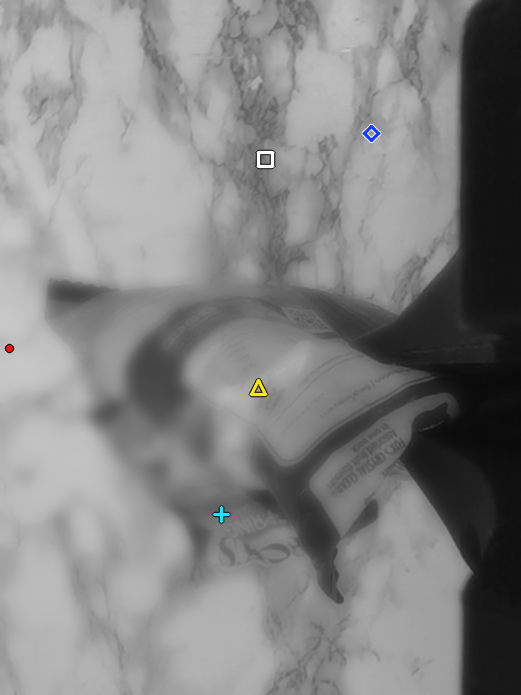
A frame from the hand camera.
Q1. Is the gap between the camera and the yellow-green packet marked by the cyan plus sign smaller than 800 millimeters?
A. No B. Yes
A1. B

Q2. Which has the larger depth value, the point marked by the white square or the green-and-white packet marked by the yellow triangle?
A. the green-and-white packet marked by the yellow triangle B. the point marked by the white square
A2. B

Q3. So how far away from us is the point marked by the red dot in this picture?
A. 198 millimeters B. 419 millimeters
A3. B

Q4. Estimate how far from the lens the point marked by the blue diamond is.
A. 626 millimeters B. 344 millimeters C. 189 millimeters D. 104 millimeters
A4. B

